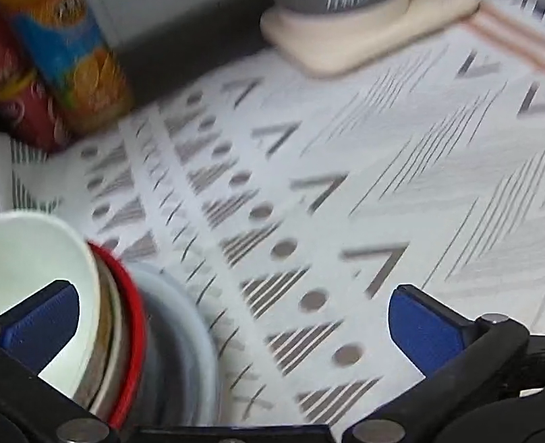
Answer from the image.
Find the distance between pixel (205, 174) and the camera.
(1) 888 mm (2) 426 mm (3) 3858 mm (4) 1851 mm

(2)

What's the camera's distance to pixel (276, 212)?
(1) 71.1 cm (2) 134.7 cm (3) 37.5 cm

(3)

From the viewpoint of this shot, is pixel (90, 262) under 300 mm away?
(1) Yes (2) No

(1)

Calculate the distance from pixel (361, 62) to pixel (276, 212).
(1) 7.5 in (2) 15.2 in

(1)

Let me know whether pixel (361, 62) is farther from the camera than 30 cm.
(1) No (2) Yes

(2)

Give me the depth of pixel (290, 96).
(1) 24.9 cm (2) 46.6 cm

(2)

